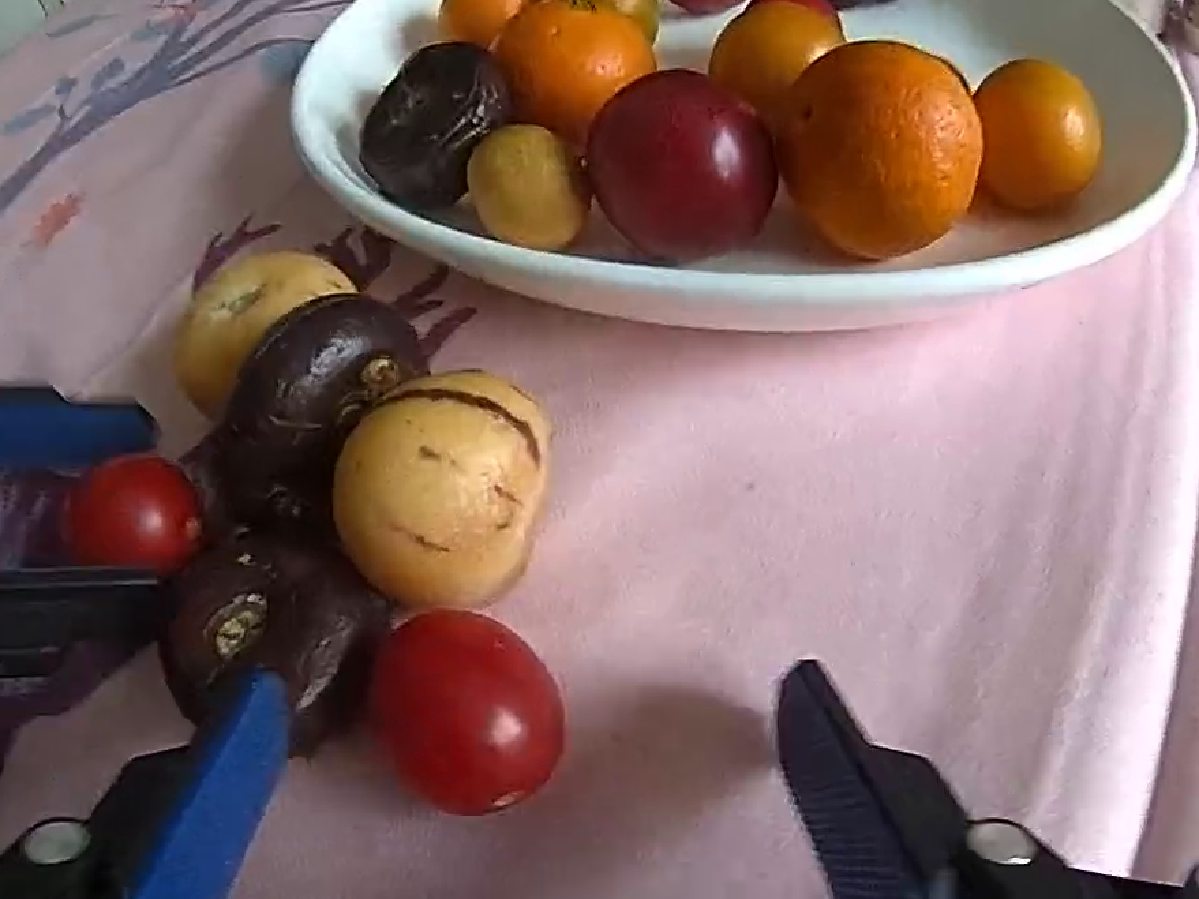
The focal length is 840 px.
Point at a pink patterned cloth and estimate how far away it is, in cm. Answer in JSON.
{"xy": [1004, 510], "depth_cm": 13.6}
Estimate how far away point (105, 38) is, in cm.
40.6
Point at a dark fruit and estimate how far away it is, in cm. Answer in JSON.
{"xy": [270, 620], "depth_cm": 13.0}
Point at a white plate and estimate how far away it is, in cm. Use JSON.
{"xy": [1130, 198], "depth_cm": 13.8}
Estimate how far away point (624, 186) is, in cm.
16.0
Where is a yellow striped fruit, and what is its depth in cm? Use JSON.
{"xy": [439, 484], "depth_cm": 12.2}
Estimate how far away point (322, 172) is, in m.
0.178
